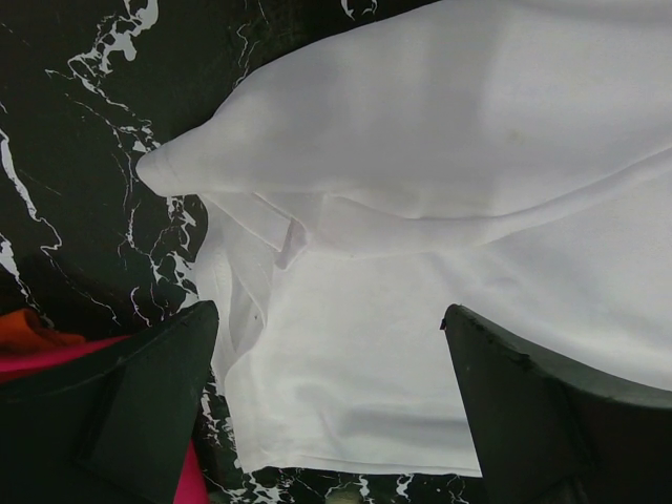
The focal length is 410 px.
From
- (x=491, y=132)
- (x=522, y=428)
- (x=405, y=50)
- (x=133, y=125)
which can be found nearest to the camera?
(x=522, y=428)

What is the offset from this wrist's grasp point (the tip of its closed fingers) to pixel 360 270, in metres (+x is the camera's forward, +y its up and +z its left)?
(0.076, 0.011, -0.015)

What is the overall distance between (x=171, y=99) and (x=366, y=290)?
0.453ft

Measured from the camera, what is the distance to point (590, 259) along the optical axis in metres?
0.203

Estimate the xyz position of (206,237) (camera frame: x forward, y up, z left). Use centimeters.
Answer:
(21.9, 1.0, 7.0)

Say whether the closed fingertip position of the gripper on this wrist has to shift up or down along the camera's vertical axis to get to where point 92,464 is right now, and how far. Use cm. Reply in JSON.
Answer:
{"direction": "down", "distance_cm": 1.9}

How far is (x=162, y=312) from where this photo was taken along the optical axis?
267 mm

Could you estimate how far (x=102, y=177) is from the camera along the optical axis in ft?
0.705

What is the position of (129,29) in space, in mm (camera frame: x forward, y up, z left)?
(172, 96, 88)

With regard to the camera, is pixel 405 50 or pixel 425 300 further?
pixel 425 300

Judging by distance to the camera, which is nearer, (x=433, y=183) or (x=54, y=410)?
(x=54, y=410)

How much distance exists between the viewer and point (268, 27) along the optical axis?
0.164 metres

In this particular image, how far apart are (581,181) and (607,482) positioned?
151mm

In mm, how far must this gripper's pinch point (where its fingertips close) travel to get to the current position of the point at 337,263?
77

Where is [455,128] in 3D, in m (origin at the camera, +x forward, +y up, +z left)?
(0.173, 0.054, -0.050)

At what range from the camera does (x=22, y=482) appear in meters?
0.061

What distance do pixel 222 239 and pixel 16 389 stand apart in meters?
0.142

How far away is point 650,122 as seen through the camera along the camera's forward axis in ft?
0.531

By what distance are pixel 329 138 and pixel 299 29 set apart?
0.045 m

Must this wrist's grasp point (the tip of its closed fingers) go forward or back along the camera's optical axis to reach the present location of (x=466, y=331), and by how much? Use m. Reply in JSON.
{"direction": "back", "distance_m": 0.023}

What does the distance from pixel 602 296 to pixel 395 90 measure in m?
0.154

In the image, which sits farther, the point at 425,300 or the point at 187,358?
the point at 425,300

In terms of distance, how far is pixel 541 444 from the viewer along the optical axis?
80 mm

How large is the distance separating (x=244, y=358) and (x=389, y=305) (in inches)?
4.37

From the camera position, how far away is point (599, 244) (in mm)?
197

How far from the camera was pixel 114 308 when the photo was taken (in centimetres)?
27.1

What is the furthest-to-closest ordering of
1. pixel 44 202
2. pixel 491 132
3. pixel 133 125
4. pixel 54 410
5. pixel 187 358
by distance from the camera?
pixel 44 202, pixel 133 125, pixel 491 132, pixel 187 358, pixel 54 410
